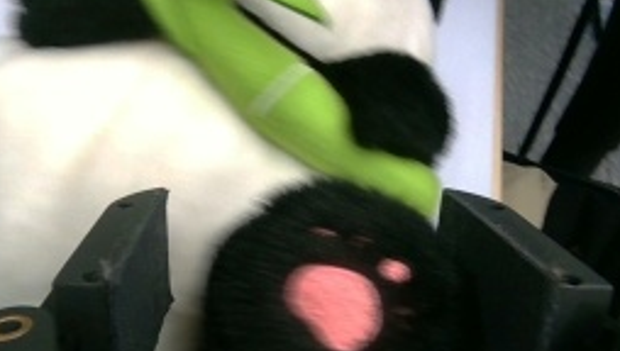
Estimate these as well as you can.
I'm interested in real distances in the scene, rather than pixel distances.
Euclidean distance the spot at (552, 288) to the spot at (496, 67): 24.8 cm
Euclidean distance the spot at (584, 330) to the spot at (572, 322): 0.2 cm
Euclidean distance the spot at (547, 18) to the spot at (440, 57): 116.8 cm
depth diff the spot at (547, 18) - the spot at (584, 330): 124.2 cm
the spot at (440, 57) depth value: 29.3 cm
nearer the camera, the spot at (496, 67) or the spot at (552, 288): the spot at (552, 288)
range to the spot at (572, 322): 7.0 cm
